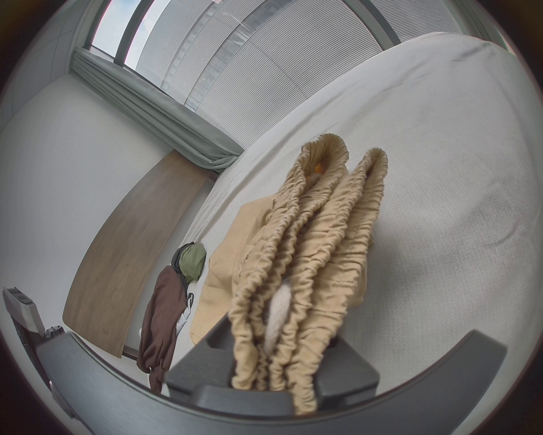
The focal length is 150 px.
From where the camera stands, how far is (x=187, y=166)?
1.066m

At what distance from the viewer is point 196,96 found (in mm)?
851

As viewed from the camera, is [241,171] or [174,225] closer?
[241,171]

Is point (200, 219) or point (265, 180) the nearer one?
point (265, 180)

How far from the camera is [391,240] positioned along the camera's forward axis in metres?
0.089

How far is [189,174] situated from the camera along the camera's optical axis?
105.6 centimetres

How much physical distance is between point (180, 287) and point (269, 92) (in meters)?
1.156

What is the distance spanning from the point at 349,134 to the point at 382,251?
0.199 m

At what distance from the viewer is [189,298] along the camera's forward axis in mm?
307

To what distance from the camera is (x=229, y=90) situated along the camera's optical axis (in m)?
0.817

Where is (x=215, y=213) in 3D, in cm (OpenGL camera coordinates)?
(-19.3, 1.5, -48.7)

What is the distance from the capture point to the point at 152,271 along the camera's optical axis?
676 millimetres

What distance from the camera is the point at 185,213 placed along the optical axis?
37.75 inches

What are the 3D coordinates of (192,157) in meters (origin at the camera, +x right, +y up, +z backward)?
(-0.630, 0.487, -1.038)

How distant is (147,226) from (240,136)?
938mm

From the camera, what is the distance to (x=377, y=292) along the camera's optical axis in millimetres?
79

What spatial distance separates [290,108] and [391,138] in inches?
38.67

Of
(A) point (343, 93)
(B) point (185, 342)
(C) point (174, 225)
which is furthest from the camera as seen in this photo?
(C) point (174, 225)

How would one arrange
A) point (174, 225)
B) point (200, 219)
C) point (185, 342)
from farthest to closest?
point (174, 225), point (200, 219), point (185, 342)

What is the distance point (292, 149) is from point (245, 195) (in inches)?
6.65

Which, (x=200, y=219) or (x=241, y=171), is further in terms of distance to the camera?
(x=200, y=219)

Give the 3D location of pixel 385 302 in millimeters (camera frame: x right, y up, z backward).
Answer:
(74, -54, -71)

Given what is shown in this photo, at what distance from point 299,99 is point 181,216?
44.66 inches
